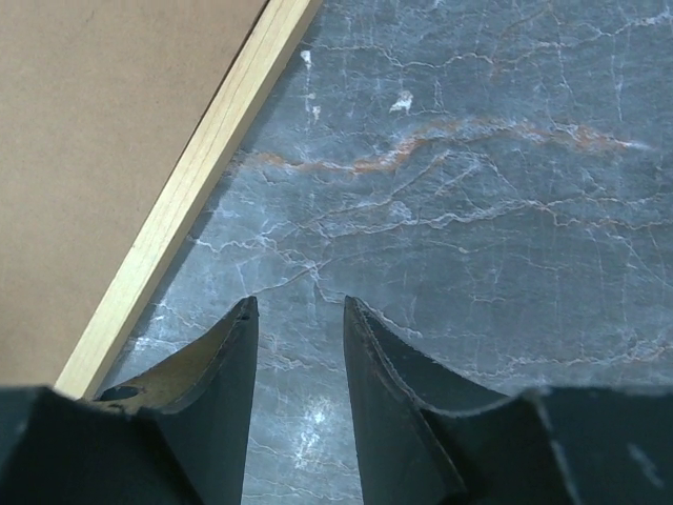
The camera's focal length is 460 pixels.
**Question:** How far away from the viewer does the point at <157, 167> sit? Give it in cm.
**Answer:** about 20.3 centimetres

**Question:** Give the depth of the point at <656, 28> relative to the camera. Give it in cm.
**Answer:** about 19.1 centimetres

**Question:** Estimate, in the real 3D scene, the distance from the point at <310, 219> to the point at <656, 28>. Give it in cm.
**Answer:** about 16.0 centimetres

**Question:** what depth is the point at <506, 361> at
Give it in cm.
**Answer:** about 20.8 centimetres

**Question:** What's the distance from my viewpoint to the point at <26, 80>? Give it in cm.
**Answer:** about 20.2 centimetres

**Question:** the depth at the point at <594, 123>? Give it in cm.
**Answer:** about 19.6 centimetres

